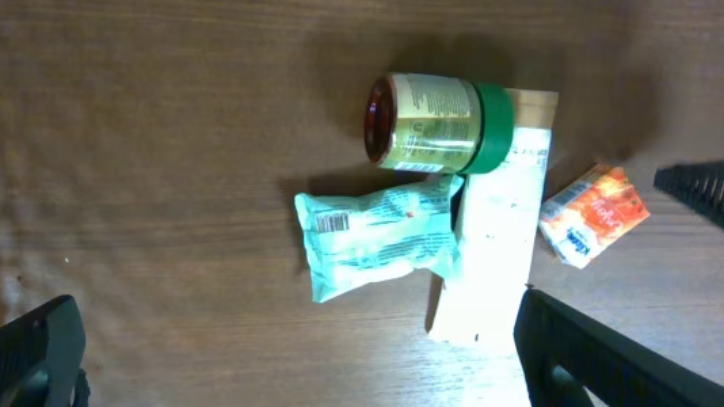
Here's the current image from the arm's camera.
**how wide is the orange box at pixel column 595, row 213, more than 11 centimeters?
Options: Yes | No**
No

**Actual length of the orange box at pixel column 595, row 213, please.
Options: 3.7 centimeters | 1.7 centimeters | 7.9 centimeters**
7.9 centimeters

